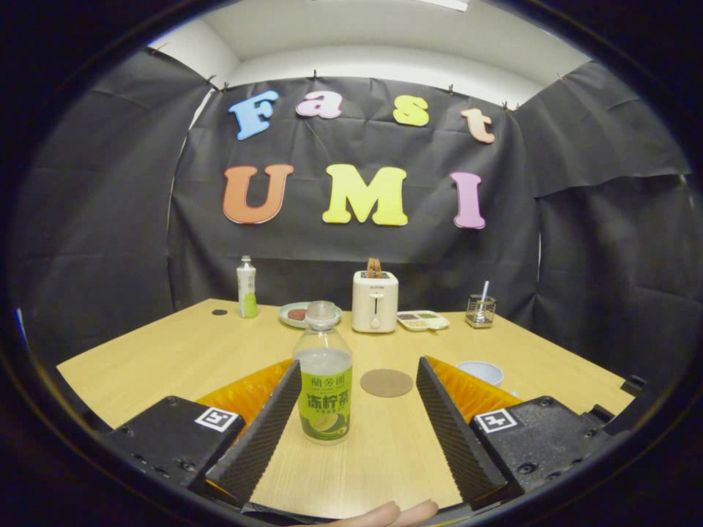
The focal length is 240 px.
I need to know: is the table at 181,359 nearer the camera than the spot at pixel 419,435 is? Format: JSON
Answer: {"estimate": false}
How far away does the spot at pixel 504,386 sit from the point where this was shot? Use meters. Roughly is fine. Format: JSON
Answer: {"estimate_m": 0.29}
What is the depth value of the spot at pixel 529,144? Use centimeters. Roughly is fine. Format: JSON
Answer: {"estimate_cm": 86}
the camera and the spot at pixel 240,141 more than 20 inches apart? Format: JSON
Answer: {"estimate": true}
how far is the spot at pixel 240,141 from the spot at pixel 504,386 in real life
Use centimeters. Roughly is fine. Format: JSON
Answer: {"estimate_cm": 134}
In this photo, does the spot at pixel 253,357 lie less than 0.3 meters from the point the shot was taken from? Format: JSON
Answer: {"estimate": false}
